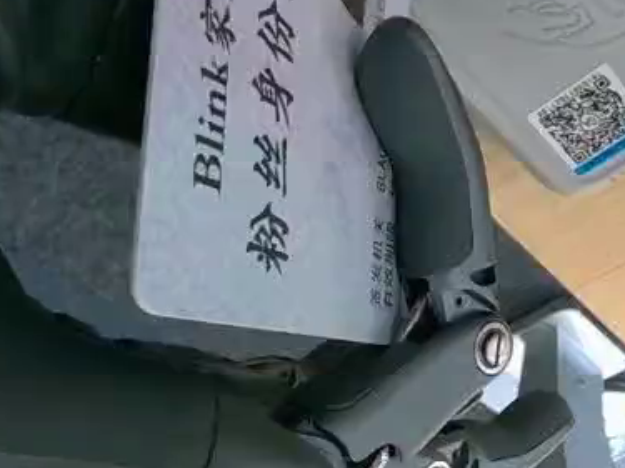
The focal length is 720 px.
Operator: Along the viewing direction, how far away is the spot at pixel <435, 12>? Roughly is fine.
Robot: 15 cm.
Operator: Length of the straight line joining the spot at pixel <435, 12> and the spot at pixel <607, 387>? Roughly is fine.
Robot: 156 cm.
Operator: Is the separation between the spot at pixel <530, 375> and the camera under 300 cm?
Robot: Yes.
Operator: Looking at this photo, would you say the spot at pixel <69, 214> is nearer to the camera than the spot at pixel <614, 295>?
Robot: No.
